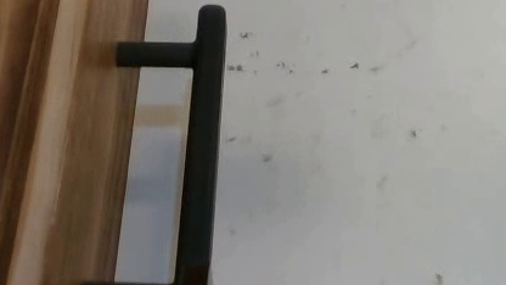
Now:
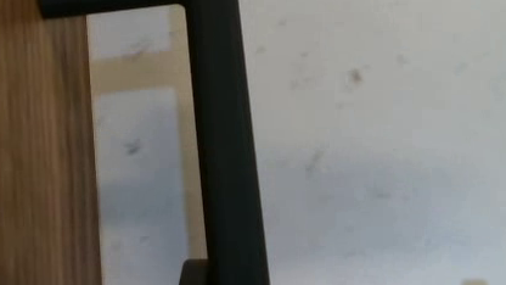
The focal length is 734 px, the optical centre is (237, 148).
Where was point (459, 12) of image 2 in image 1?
[483, 103]
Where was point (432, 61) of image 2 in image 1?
[463, 130]
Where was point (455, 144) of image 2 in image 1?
[474, 180]
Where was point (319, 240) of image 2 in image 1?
[382, 228]
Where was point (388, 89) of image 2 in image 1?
[434, 143]
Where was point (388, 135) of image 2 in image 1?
[432, 170]
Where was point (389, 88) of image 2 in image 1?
[435, 143]
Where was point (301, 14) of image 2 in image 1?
[381, 93]
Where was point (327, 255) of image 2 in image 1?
[386, 237]
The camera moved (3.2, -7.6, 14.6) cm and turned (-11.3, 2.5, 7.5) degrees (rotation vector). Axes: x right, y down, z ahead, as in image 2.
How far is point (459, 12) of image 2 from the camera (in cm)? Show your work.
Match in image 1: (483, 103)
Lens distortion: small
Corrected for the turn = (483, 103) rotated by (11.3, -2.5, -7.5) degrees = (438, -75)
Disparity in y = -75 - 12 = -87 px
Pixels from centre = -75 - 148 = -223 px
Depth = (focal length * move down - pixels from centre * move ahead) / disparity = (734 * (-7.6) - (-223) * 14.6) / (-87) = (-5578.4 - (-3255.8)) / (-87) = -2322.6 / (-87) = 26.7 cm
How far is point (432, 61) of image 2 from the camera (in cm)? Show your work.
Match in image 1: (463, 130)
Lens distortion: small
Corrected for the turn = (463, 130) rotated by (11.3, -2.5, -7.5) degrees = (420, -44)
Disparity in y = -44 - 61 = -105 px
Pixels from centre = -44 - 148 = -192 px
Depth = (focal length * move down - pixels from centre * move ahead) / disparity = (734 * (-7.6) - (-192) * 14.6) / (-105) = (-5578.4 - (-2803.2)) / (-105) = -2775.2 / (-105) = 26.4 cm
